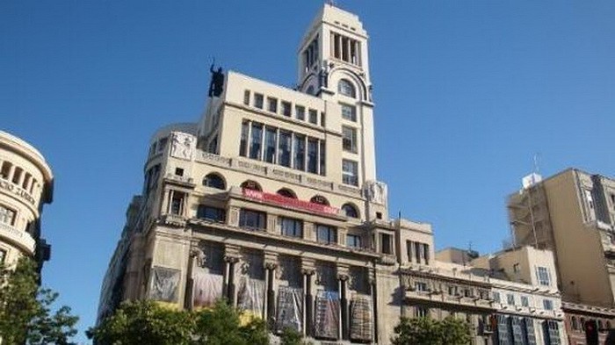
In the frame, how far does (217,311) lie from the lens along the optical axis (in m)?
46.4

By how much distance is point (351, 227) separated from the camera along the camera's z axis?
242 ft

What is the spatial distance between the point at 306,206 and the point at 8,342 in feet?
125

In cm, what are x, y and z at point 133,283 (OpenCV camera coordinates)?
(-1852, 1182, 6438)

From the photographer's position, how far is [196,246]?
205 feet

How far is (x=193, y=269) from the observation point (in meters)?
61.2

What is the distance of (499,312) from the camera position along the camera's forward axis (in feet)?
250

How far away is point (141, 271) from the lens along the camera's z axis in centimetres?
6488

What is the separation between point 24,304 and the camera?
40.2 meters

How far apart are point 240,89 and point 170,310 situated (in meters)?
38.6

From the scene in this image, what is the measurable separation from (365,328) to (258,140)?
26.9m

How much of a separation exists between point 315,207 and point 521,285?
30.7 meters

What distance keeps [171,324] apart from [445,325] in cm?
2661

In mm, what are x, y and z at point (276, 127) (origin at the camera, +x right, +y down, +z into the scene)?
(-4063, -5837, 78562)

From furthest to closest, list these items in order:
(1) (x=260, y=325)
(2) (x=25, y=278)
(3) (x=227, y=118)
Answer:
(3) (x=227, y=118), (1) (x=260, y=325), (2) (x=25, y=278)

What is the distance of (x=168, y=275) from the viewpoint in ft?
194

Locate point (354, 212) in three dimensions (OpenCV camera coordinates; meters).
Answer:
(5.96, 5.01, 76.44)

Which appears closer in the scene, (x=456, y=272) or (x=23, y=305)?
(x=23, y=305)

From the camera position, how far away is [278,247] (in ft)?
217

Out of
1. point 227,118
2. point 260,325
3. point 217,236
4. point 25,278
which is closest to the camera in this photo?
point 25,278

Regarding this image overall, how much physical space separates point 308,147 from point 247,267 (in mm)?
21654

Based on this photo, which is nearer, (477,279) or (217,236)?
(217,236)

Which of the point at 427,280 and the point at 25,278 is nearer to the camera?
the point at 25,278
